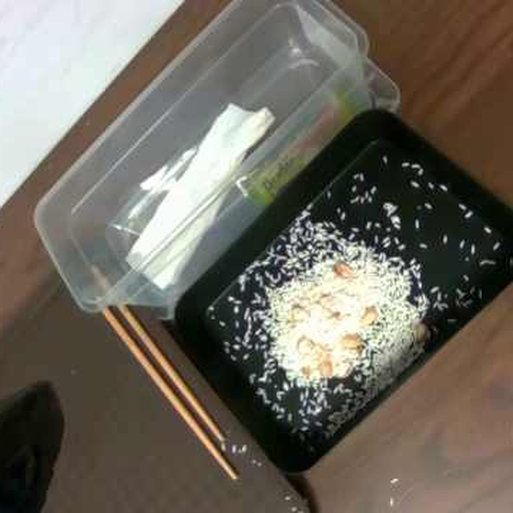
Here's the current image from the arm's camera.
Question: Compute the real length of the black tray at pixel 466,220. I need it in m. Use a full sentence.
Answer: The maximum extent of the black tray at pixel 466,220 is roughly 0.286 metres.

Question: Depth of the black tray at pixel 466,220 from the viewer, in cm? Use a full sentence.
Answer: Along the camera's viewing axis, the black tray at pixel 466,220 is 38.7 centimetres out.

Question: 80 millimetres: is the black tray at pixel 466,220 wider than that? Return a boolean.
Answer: True

